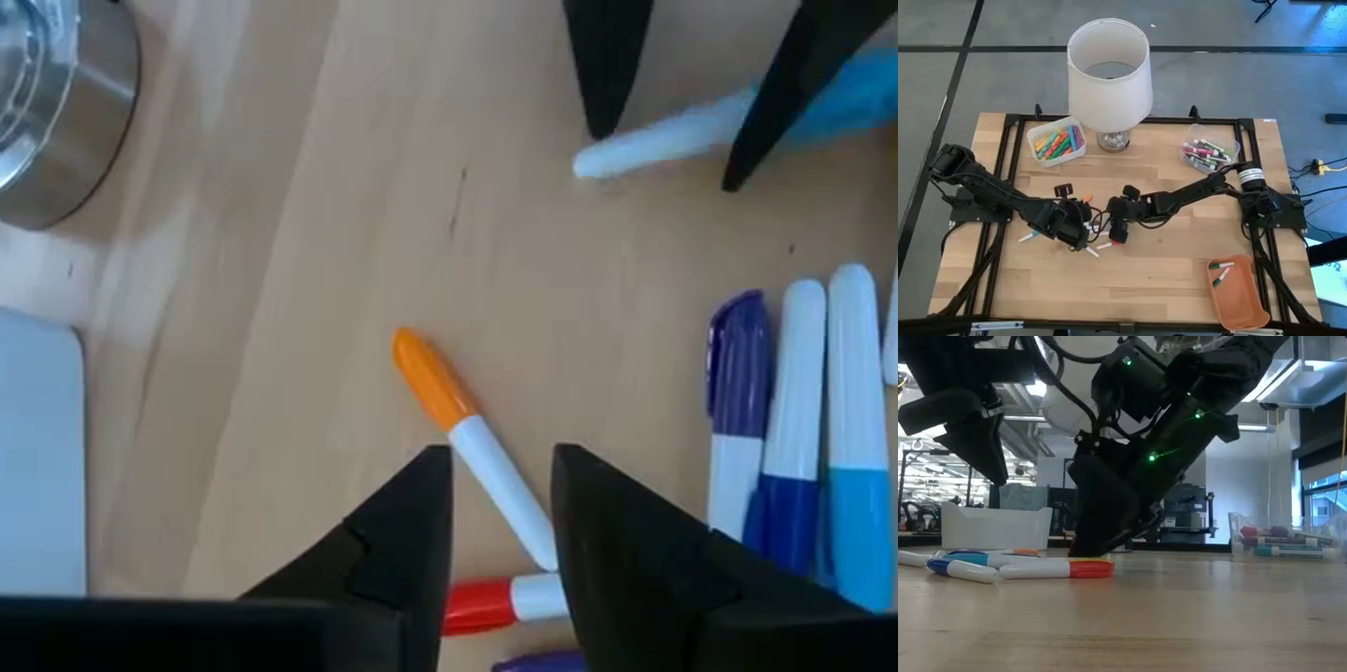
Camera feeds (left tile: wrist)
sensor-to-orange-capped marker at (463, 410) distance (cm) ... 19.9
